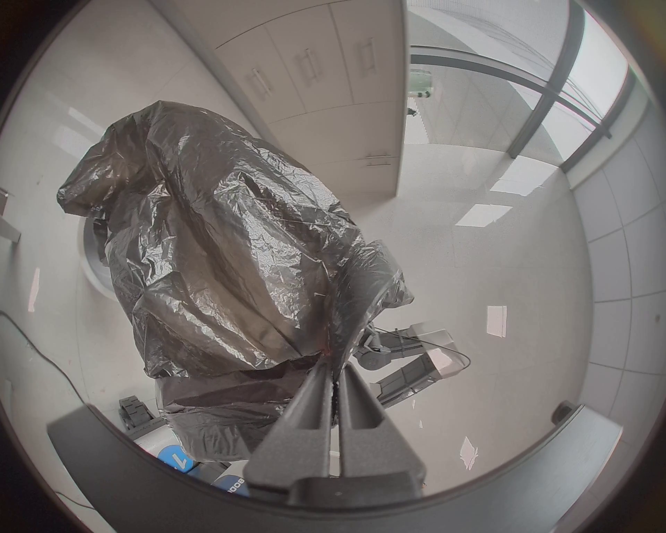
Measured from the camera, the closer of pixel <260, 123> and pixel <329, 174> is pixel <260, 123>.
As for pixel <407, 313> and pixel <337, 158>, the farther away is pixel <407, 313>.
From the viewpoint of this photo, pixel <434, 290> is 114.1 centimetres away.
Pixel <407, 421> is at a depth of 99.2 centimetres.
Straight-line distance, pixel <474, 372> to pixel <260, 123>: 206.4 centimetres.
